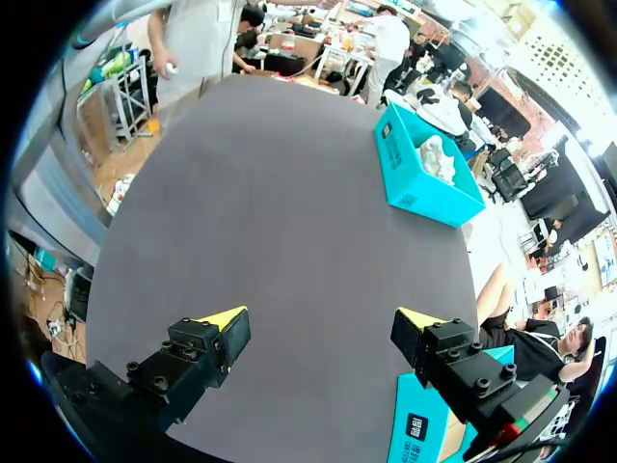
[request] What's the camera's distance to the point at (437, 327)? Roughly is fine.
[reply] 7 cm
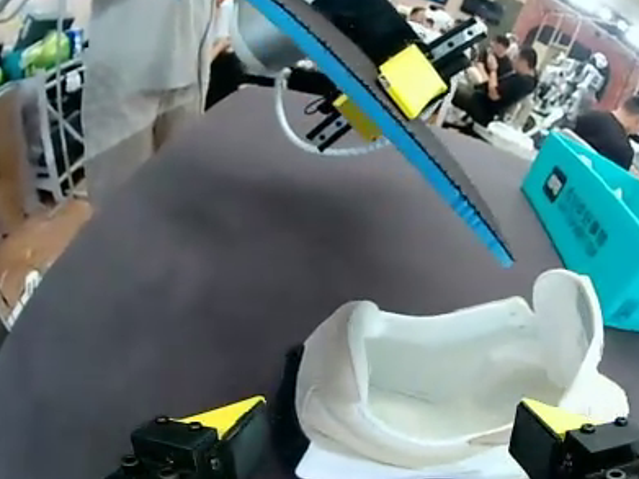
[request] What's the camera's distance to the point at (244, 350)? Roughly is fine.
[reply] 26 cm
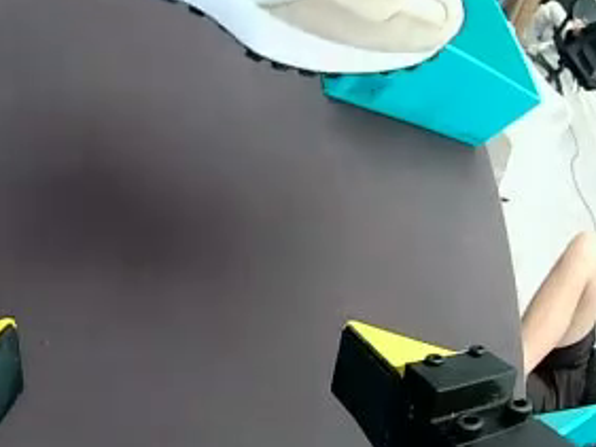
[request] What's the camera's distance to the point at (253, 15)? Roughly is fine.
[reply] 21 cm
